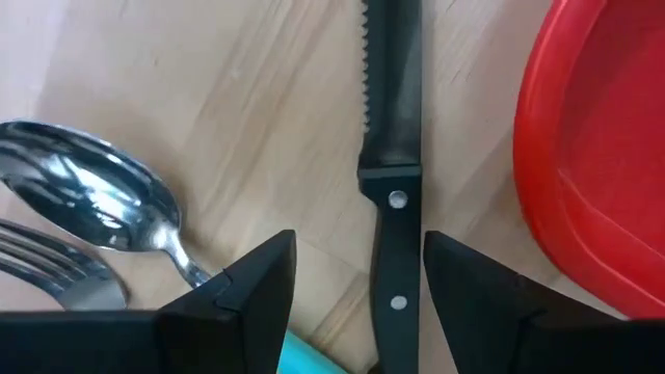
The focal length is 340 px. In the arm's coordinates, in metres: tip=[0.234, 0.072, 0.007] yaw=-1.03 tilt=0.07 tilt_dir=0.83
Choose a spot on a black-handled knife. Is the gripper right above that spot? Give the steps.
Black-handled knife: pixel (397, 261)
Where the gripper would land: (363, 234)
Error right in the picture ~ 0.010 m
Error up in the picture ~ -0.006 m
Picture right, in the arm's axes = (cos(yaw), sin(yaw)) = (cos(-1.03), sin(-1.03)) = (0.515, -0.857)
Picture up, in the arm's axes = (-sin(yaw), cos(yaw)) = (0.857, 0.515)
Move = error right * picture right + error up * picture up = 0.010 * (0.515, -0.857) + (-0.006) * (0.857, 0.515) = (0.000, -0.012) m
Goal = tip + move = (0.234, 0.072) + (0.000, -0.012) = (0.234, 0.060) m
Distance to move = sqrt(0.000**2 + (-0.012)**2) = 0.012 m
Lined up (within 0.02 m)? 0.012 < 0.02, so yes
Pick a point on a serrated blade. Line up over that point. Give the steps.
Serrated blade: pixel (390, 83)
Where the gripper would land: (363, 234)
Error right in the picture ~ 0.006 m
Error up in the picture ~ 0.051 m
Picture right, in the arm's axes = (cos(yaw), sin(yaw)) = (cos(-1.03), sin(-1.03)) = (0.515, -0.857)
Picture up, in the arm's axes = (-sin(yaw), cos(yaw)) = (0.857, 0.515)
Move = error right * picture right + error up * picture up = 0.006 * (0.515, -0.857) + 0.051 * (0.857, 0.515) = (0.047, 0.021) m
Goal = tip + move = (0.234, 0.072) + (0.047, 0.021) = (0.281, 0.093) m
Distance to move = sqrt(0.047**2 + 0.021**2) = 0.051 m
Lined up before the move (within 0.02 m)? 0.051 >= 0.02, so no
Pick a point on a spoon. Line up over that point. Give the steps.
Spoon: pixel (95, 203)
Where the gripper would land: (363, 234)
Error right in the picture ~ -0.086 m
Error up in the picture ~ 0.016 m
Picture right, in the arm's axes = (cos(yaw), sin(yaw)) = (cos(-1.03), sin(-1.03)) = (0.515, -0.857)
Picture up, in the arm's axes = (-sin(yaw), cos(yaw)) = (0.857, 0.515)
Move = error right * picture right + error up * picture up = -0.086 * (0.515, -0.857) + 0.016 * (0.857, 0.515) = (-0.031, 0.082) m
Goal = tip + move = (0.234, 0.072) + (-0.031, 0.082) = (0.203, 0.154) m
Distance to move = sqrt((-0.031)**2 + 0.082**2) = 0.088 m
Lined up before the move (within 0.02 m)? 0.088 >= 0.02, so no
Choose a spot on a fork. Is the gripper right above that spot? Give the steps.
Fork: pixel (42, 272)
Where the gripper would land: (363, 234)
Error right in the picture ~ -0.116 m
Error up in the picture ~ -0.013 m
Picture right, in the arm's axes = (cos(yaw), sin(yaw)) = (cos(-1.03), sin(-1.03)) = (0.515, -0.857)
Picture up, in the arm's axes = (-sin(yaw), cos(yaw)) = (0.857, 0.515)
Move = error right * picture right + error up * picture up = -0.116 * (0.515, -0.857) + (-0.013) * (0.857, 0.515) = (-0.071, 0.093) m
Goal = tip + move = (0.234, 0.072) + (-0.071, 0.093) = (0.163, 0.165) m
Distance to move = sqrt((-0.071)**2 + 0.093**2) = 0.117 m
Lined up (within 0.02 m)? 0.117 >= 0.02, so no
